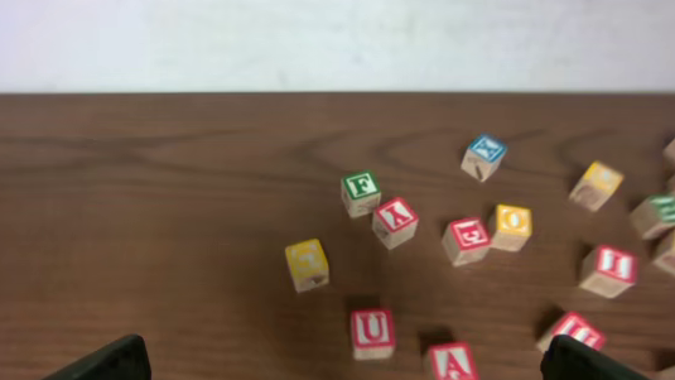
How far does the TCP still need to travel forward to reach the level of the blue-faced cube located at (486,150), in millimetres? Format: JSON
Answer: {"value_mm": 332}
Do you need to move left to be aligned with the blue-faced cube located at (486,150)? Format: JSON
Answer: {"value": false}
